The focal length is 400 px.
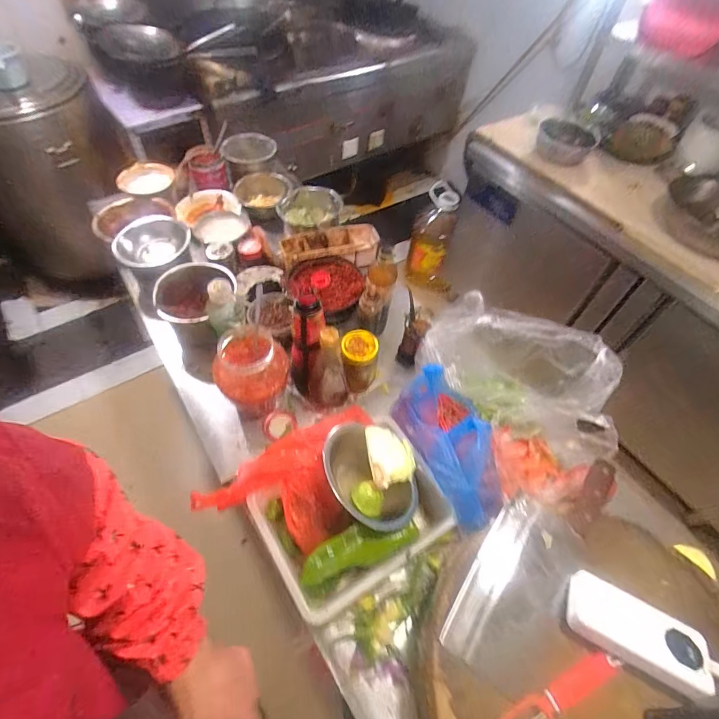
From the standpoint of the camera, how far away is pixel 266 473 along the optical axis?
1.980ft

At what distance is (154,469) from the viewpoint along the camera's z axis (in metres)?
1.589

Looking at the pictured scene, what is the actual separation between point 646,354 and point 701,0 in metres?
1.149

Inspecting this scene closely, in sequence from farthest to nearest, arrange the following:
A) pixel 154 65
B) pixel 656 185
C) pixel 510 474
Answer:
pixel 154 65
pixel 656 185
pixel 510 474

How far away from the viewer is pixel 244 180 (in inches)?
47.32

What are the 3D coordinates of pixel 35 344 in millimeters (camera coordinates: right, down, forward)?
(-1484, -70, 1839)

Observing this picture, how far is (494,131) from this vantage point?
1.574 m

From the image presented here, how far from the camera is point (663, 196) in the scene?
1254 millimetres

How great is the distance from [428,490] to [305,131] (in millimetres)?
1936

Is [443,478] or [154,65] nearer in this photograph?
[443,478]

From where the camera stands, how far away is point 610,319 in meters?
1.331

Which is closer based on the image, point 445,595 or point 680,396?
point 445,595

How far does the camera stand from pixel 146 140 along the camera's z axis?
5.502 ft

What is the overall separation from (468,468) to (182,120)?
169.4 centimetres

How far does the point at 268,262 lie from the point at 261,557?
973mm

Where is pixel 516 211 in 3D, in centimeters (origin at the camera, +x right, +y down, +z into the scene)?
(61.1, -57.6, 156.6)

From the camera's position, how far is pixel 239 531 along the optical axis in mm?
1375

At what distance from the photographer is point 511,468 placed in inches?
27.96

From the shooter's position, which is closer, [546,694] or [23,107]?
[546,694]

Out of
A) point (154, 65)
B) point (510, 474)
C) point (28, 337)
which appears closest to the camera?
point (510, 474)

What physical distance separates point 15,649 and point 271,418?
639 millimetres

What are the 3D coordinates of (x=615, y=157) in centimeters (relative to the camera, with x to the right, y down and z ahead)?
(85.1, -67.1, 133.7)

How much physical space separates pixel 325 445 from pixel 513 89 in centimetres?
244.7
